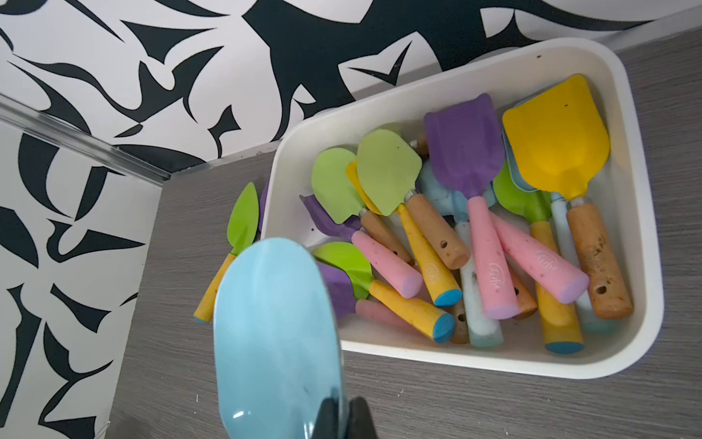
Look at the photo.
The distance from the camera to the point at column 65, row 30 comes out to 413 mm.
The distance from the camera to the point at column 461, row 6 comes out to 338 mm.
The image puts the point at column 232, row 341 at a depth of 117 mm.
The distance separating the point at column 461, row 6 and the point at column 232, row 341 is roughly 363 mm.
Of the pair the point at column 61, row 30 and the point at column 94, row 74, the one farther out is the point at column 94, row 74.
